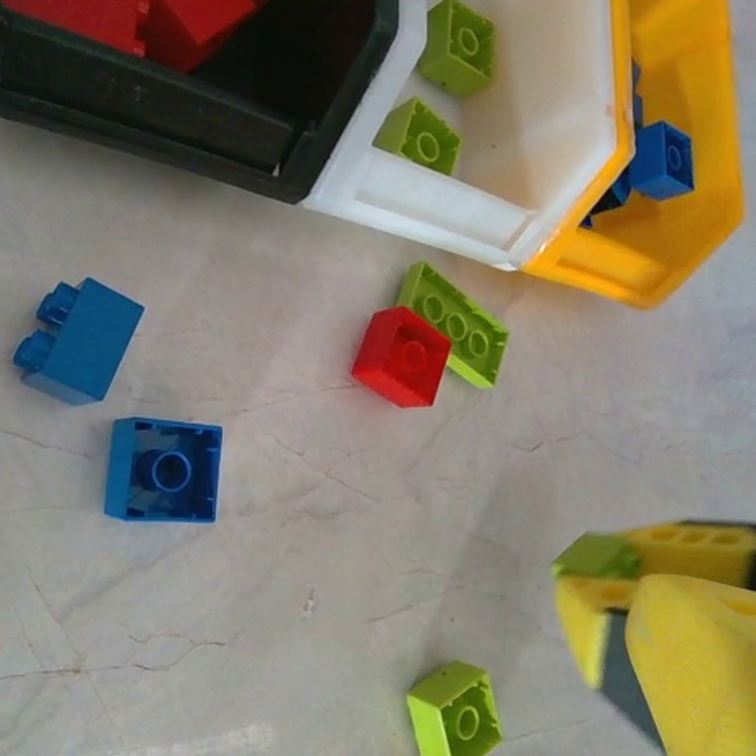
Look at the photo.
**Question:** If a spotlight crossed the photo starting at the right edge, would it light the white bin at column 537, row 132 after or before lighting the centre?
**Answer:** Before

**Question:** For a person standing where the camera is and facing the same way, which hand, left or right, is farther from the lime green brick at column 599, row 555?
**Answer:** Left

**Question:** Suppose something hits the lime green brick at column 599, row 555 on the side next to the lime green lego at column 477, row 335. Does the lime green brick at column 599, row 555 move right or left in the image?
**Answer:** Right

**Question:** Suppose the image is cut down the middle and the two halves trade places. Would the part of the white bin at column 537, row 132 then sit in the right-hand half?
**Answer:** No

